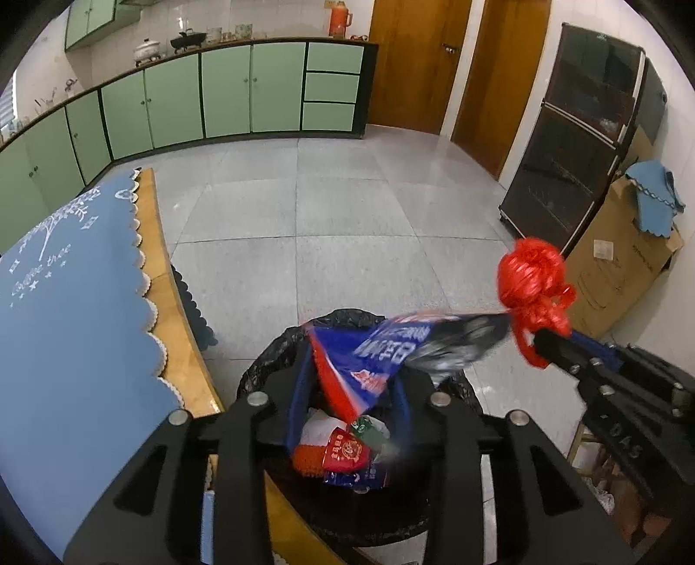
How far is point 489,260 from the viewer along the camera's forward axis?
41.21 inches

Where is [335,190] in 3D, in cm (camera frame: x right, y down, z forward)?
(-6.9, -46.4, 124.5)

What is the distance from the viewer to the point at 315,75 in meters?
1.370

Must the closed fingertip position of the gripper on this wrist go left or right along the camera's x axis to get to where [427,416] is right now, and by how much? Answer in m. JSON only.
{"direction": "right", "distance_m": 0.024}

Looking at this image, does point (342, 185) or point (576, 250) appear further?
point (342, 185)

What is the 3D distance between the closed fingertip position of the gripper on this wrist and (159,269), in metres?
0.176

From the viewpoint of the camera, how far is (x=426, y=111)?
214.9 centimetres

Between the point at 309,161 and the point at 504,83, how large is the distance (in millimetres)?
1856

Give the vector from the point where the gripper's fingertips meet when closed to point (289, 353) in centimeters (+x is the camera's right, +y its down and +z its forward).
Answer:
(-8.5, 6.0, 22.9)

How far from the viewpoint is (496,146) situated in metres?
1.828

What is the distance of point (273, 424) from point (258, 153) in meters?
1.773

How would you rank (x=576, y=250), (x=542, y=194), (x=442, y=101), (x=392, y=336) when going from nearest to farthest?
(x=392, y=336)
(x=576, y=250)
(x=542, y=194)
(x=442, y=101)

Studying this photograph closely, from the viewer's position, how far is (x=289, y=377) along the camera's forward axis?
0.090 metres

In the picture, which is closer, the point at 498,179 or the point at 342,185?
the point at 342,185

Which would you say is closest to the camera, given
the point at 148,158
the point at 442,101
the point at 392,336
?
the point at 392,336

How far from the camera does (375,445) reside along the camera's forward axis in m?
0.433

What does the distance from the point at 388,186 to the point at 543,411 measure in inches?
49.33

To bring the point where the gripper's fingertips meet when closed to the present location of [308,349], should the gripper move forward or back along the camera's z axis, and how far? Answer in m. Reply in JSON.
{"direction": "back", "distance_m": 0.025}

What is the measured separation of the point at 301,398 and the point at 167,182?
1.684 m

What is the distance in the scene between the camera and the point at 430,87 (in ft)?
6.364

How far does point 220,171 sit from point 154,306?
1.457 metres

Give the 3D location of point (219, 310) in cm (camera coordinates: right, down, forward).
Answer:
(-39.2, 7.7, 73.1)

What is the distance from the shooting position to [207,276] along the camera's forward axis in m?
0.810

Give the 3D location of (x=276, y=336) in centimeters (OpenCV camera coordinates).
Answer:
(-20.3, 14.1, 70.5)

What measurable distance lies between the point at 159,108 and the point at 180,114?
201 mm

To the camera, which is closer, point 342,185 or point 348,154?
point 342,185

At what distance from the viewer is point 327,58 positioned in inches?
50.23
